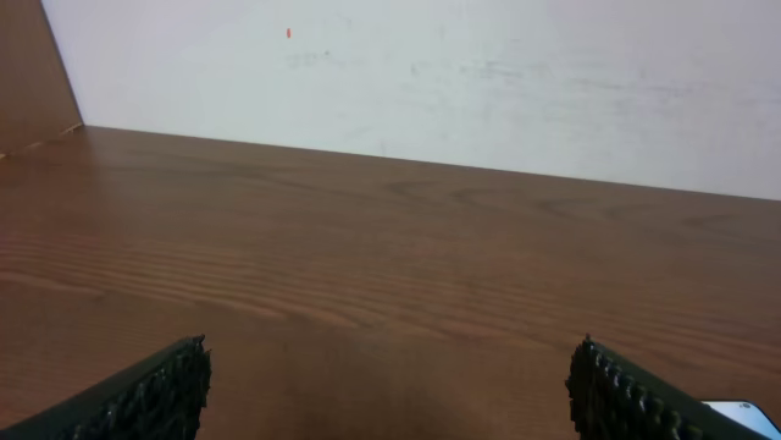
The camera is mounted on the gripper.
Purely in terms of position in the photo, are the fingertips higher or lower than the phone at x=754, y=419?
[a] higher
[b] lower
[a] higher
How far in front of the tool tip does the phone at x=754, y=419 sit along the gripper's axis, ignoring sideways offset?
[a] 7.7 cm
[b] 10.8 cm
[b] 10.8 cm
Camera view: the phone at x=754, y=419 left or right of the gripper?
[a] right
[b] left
[a] right
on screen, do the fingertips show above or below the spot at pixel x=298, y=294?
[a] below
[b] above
[a] below
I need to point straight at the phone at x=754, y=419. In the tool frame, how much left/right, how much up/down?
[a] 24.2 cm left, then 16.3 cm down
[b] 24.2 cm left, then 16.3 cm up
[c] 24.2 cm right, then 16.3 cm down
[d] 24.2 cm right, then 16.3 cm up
[c] 24.2 cm right, then 16.3 cm down
